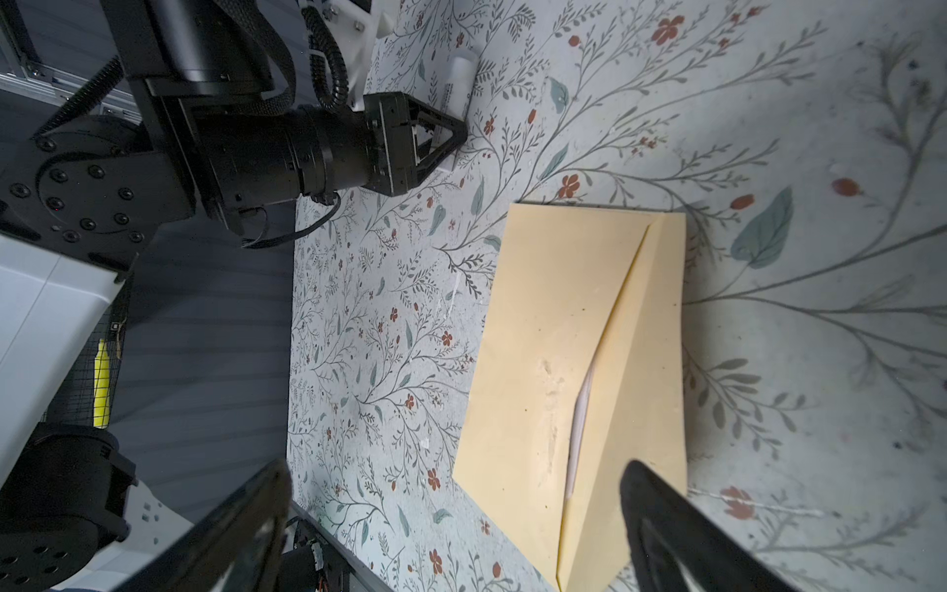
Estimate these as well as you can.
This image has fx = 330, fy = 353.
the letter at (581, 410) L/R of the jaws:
right
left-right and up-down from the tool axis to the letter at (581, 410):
7.9 centimetres to the right, 6.7 centimetres down
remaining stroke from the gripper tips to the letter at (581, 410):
8.8 centimetres
